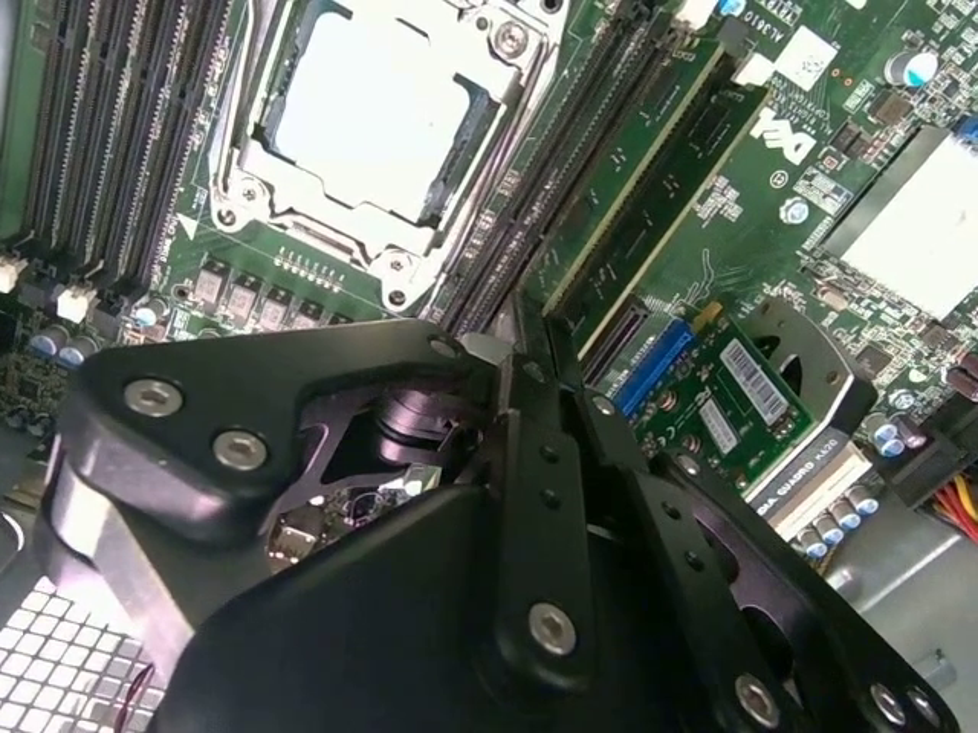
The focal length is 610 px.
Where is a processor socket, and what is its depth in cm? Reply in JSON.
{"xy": [367, 115], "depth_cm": 16.0}
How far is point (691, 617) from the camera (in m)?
0.074
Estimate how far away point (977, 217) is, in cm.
17.1
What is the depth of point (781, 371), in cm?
15.5
